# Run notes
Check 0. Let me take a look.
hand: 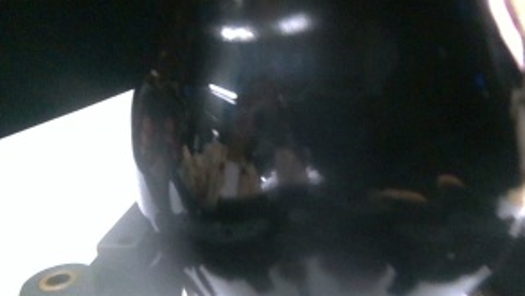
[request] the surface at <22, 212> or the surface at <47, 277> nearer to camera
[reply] surface at <47, 277>
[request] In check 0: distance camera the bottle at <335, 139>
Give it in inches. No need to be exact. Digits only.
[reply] 2
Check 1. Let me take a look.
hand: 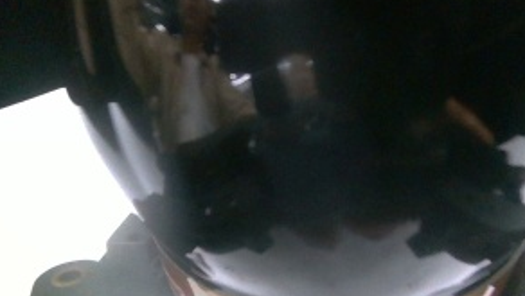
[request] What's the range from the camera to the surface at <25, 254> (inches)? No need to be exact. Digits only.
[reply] 9
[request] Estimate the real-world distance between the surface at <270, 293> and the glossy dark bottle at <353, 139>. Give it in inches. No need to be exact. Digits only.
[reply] 1
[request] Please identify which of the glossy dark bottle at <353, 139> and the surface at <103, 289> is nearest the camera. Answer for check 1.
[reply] glossy dark bottle at <353, 139>
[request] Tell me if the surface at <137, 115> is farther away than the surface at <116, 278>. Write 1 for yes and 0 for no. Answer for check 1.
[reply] 0
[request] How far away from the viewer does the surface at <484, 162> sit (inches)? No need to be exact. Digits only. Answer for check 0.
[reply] 2
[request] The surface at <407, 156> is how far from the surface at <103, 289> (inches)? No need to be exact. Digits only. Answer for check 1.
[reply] 2
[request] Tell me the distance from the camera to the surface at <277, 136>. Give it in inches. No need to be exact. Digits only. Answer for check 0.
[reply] 2
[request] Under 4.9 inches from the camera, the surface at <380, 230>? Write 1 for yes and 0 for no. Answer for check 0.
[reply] 1
